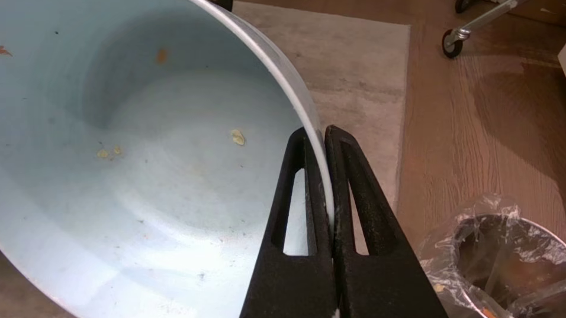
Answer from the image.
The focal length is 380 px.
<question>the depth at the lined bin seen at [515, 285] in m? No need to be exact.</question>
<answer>The camera is 0.58 meters from the lined bin seen at [515, 285].</answer>
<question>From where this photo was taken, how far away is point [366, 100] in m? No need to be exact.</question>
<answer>Maybe 1.25 meters.</answer>
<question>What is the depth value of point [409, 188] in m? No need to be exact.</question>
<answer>Its depth is about 1.02 meters.</answer>
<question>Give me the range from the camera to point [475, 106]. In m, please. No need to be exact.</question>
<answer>Roughly 1.26 meters.</answer>
